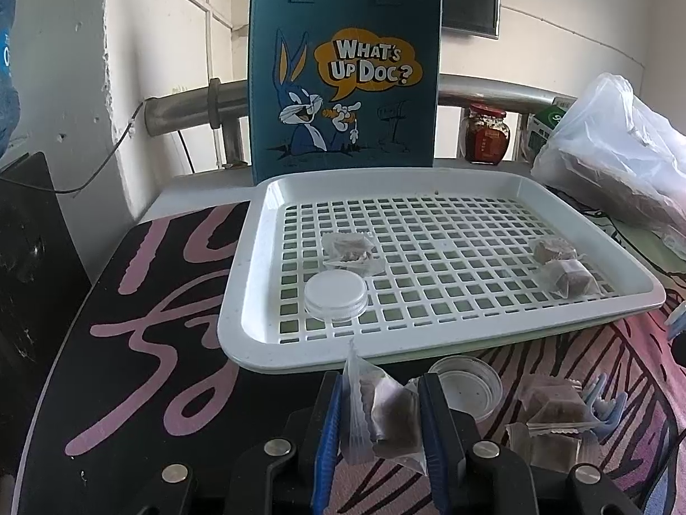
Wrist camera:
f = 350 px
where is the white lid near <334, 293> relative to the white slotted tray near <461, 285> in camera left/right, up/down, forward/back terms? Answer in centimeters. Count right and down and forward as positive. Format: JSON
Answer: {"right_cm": -8.4, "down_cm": 0.6, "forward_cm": -3.1}
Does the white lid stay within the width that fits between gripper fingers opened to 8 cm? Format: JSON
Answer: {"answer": true}
